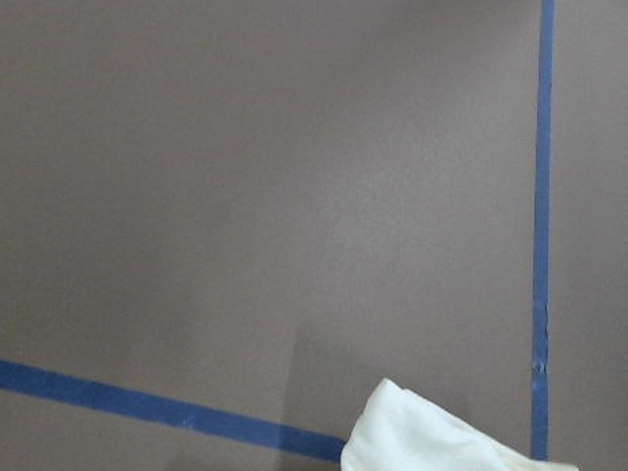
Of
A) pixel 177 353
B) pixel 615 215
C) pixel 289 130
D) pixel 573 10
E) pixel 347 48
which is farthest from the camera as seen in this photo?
pixel 573 10

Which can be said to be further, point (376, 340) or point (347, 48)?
point (347, 48)

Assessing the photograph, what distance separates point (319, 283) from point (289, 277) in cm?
1.4

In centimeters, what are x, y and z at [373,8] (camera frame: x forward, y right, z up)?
(35.6, 3.4, 12.9)

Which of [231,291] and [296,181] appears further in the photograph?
[296,181]

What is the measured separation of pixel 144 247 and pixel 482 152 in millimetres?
193

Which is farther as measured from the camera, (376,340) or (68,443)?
(376,340)

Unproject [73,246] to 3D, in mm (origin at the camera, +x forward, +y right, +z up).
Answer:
(255, -96, -4)

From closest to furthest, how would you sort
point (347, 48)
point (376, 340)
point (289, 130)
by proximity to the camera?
1. point (376, 340)
2. point (289, 130)
3. point (347, 48)

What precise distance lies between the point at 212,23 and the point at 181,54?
2.6 cm

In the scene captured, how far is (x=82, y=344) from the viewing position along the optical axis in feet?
0.80

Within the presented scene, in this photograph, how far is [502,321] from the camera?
1.043 ft

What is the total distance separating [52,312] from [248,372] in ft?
0.26

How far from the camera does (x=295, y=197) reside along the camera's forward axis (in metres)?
0.30

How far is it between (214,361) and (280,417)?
35 millimetres

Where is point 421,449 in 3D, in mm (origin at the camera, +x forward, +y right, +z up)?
(257, 43, -86)

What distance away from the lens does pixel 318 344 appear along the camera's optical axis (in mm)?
277

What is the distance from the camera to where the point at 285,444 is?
0.26 metres

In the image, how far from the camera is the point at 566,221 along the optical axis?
35.6cm

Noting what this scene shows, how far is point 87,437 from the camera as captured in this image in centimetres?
23.5

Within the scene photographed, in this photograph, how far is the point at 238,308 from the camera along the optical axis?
27.0cm

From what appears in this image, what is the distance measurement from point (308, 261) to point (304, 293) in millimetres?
16

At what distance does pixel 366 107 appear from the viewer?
0.33m
